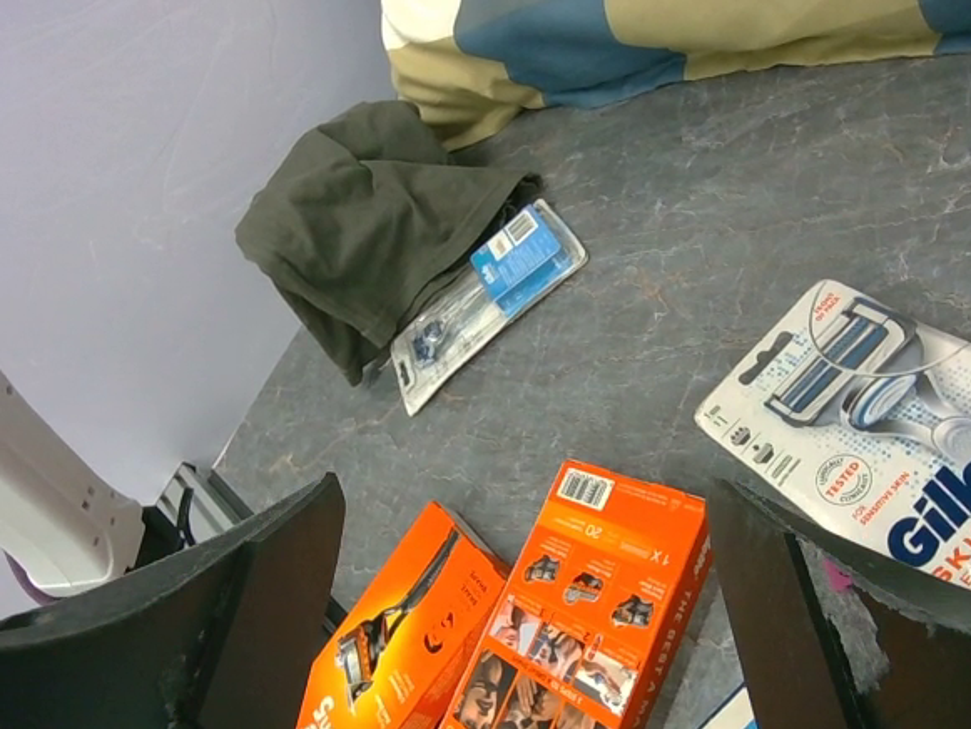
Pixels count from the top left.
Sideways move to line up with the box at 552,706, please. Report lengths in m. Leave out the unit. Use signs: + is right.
0.012
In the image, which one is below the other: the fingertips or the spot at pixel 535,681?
the spot at pixel 535,681
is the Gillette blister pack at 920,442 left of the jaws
no
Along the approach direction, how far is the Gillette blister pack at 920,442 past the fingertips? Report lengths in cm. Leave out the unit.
8.3
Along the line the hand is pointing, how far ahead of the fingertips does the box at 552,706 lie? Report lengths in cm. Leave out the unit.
1.2
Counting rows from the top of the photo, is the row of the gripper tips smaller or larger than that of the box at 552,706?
smaller
